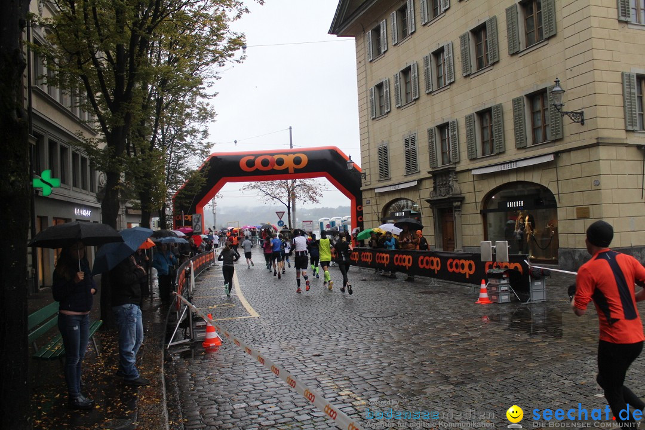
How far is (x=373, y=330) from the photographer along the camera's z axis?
373 inches

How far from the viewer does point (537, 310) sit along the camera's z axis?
1091cm

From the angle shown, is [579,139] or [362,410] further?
[579,139]

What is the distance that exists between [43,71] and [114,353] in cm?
1629

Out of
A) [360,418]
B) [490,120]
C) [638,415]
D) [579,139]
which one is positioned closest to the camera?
[638,415]

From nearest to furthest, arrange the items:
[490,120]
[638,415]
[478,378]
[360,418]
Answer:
1. [638,415]
2. [360,418]
3. [478,378]
4. [490,120]

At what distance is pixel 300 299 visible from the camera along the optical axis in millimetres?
14234

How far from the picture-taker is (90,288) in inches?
233

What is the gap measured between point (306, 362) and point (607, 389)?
13.6 feet

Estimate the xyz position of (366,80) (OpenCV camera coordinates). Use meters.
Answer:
(2.72, -8.22, 32.25)

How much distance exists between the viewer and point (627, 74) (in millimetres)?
17625

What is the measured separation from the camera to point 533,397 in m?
5.48

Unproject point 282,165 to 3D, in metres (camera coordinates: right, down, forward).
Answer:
(-2.41, -2.99, 32.03)

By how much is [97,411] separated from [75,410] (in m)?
0.23

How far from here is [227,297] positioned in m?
15.4

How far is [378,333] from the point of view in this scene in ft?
30.1

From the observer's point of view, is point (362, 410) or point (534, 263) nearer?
point (362, 410)

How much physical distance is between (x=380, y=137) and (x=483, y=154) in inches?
364

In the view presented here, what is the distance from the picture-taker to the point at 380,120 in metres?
31.2

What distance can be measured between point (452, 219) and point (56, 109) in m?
18.0

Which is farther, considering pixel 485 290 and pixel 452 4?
pixel 452 4

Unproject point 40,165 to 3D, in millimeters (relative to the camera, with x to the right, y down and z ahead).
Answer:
(-10419, -1841, 19500)

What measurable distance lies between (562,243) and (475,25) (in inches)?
404
